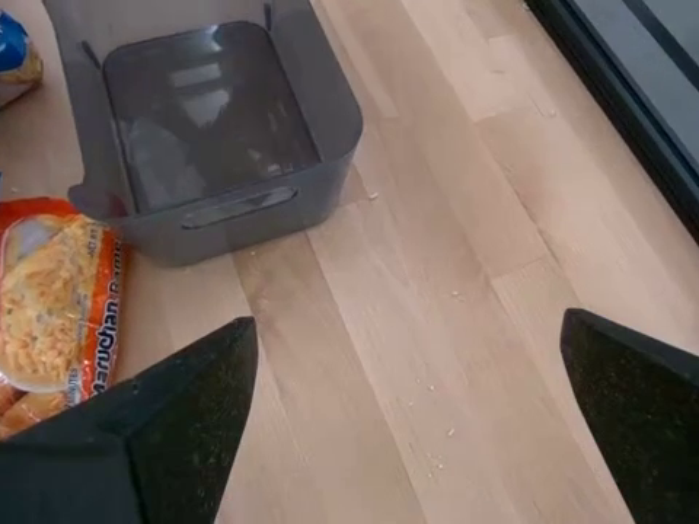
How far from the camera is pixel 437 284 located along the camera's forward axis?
0.284m

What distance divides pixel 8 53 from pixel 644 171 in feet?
1.370

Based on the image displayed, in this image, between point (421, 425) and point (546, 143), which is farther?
point (546, 143)

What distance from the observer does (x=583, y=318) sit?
0.099m

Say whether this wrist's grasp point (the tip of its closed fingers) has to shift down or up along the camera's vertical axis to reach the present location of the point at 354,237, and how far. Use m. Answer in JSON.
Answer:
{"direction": "up", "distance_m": 0.033}

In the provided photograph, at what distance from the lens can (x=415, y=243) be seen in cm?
29.3

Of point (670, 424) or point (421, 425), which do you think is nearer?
point (670, 424)

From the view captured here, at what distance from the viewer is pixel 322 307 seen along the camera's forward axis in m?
0.274

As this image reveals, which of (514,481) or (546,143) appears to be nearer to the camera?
(514,481)

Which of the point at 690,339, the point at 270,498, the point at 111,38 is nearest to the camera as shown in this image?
the point at 270,498

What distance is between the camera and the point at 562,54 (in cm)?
36.1

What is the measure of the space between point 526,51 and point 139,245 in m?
0.312

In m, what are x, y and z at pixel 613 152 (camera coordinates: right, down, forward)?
(0.189, -0.078, 0.330)

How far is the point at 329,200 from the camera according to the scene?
0.266m

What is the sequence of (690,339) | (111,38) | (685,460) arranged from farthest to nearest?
(111,38) → (690,339) → (685,460)

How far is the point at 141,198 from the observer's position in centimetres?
29.0

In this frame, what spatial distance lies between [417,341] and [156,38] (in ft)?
0.908

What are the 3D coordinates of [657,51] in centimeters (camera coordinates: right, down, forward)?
(102.3, -69.9, 152.6)

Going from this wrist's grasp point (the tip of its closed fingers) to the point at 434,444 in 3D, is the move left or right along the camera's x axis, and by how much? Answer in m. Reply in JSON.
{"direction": "right", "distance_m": 0.032}

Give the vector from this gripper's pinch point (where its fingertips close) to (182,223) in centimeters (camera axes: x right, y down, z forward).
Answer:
(-9.2, -3.6, 11.5)

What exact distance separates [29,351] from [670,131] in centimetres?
40.7

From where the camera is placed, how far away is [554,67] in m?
0.356

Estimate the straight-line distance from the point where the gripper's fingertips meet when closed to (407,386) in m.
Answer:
0.161

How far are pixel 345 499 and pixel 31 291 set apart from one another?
18.2cm

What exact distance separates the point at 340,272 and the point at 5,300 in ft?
0.542

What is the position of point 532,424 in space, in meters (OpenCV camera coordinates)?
(0.101, 0.090, 0.258)

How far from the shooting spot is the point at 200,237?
248 millimetres
